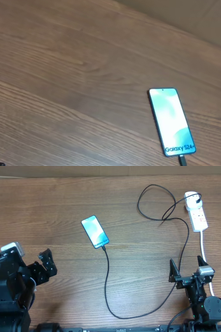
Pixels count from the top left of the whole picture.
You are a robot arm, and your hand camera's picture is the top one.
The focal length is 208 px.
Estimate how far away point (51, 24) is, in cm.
50.8
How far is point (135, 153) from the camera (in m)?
0.413
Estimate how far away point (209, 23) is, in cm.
58.8
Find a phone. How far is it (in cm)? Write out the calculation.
Location: (172, 122)
Edge pixels: (161, 88), (181, 154)
Size in pixels = √((181 - 161)² + (154 - 88)²) = 69 px
Real size ≈ 15.3 cm
Distance = focal length · real size / size in pixels = 208 · 15.3 / 69 = 46.1 cm
